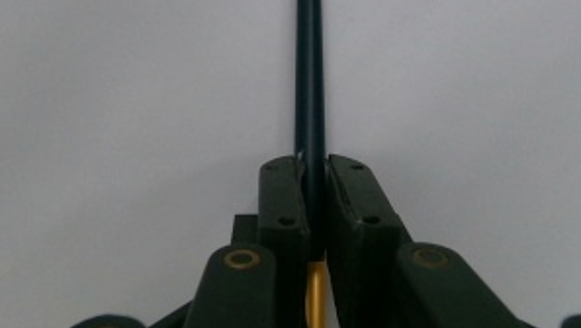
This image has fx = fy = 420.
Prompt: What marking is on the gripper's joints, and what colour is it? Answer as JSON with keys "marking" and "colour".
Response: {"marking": "ring", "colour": "gold"}

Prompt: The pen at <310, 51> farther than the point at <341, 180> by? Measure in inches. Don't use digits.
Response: one inch

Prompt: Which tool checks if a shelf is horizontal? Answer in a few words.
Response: A spirit level

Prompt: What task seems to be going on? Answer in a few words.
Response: Gripping a thin stick-like object

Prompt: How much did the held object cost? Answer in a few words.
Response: Can't tell from the photo

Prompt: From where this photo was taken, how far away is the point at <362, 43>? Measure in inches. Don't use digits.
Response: four inches

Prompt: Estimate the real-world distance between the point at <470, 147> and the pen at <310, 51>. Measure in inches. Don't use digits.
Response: two inches

